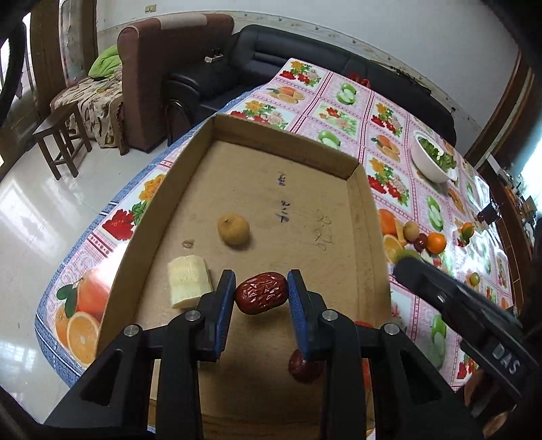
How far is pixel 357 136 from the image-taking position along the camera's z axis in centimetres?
35.7

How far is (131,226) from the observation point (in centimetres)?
17.2

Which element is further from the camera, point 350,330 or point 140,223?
point 140,223

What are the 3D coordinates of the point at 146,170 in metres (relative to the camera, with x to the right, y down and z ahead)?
(-0.136, -0.061, 0.217)

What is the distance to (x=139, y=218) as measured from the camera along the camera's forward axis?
0.586ft

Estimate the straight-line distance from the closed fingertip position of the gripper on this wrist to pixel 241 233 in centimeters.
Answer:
4.7

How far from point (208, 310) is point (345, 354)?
0.186 feet

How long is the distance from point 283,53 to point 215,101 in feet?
2.03

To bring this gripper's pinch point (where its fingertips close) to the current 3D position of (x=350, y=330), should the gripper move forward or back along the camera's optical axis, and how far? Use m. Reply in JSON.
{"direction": "back", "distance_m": 0.066}

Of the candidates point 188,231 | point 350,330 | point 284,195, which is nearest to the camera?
point 350,330

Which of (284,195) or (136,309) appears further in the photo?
(284,195)

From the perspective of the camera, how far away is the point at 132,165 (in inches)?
47.36

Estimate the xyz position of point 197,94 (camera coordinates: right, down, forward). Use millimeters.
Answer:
(-355, -718, 979)

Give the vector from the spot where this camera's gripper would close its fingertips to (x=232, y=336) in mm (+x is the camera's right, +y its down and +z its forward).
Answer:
(-21, 51, 8)

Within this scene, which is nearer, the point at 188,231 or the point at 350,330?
the point at 350,330

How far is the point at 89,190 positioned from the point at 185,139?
1.31 m

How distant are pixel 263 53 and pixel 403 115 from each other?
120.1 centimetres

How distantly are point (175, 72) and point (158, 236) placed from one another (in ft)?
4.22

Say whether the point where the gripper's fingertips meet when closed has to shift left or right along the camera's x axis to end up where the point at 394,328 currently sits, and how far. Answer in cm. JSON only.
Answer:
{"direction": "right", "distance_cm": 5.2}

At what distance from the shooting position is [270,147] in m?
0.26

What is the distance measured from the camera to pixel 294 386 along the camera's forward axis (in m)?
0.12

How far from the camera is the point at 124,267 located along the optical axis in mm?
117

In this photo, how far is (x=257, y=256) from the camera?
7.08 inches

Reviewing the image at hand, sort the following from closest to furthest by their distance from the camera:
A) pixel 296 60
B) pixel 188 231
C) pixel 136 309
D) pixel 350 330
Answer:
pixel 350 330 < pixel 136 309 < pixel 188 231 < pixel 296 60

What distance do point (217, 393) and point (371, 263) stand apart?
17.9cm

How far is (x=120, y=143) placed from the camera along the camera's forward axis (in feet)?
3.83

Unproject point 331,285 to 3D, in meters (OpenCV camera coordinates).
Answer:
(0.065, 0.059, 0.180)
